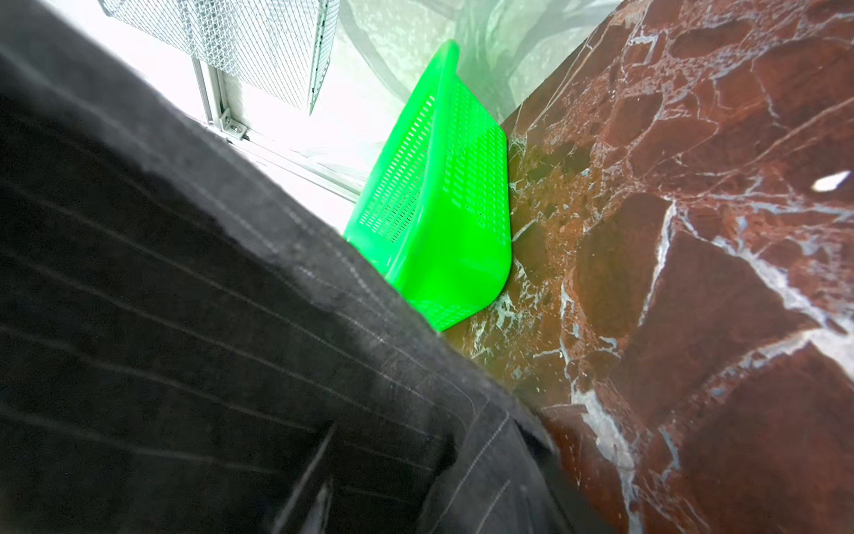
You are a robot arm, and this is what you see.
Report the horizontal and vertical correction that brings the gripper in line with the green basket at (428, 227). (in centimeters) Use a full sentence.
To face the green basket at (428, 227) head-on, the hand should translate 0.4 centimetres right and 3.1 centimetres up.
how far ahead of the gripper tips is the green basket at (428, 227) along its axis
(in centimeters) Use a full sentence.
The approach-axis offset between the TCP and the green basket at (428, 227) is 9.6 centimetres.
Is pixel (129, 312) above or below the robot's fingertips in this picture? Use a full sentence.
In the picture, pixel (129, 312) is above the robot's fingertips.
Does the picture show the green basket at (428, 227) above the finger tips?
Yes.
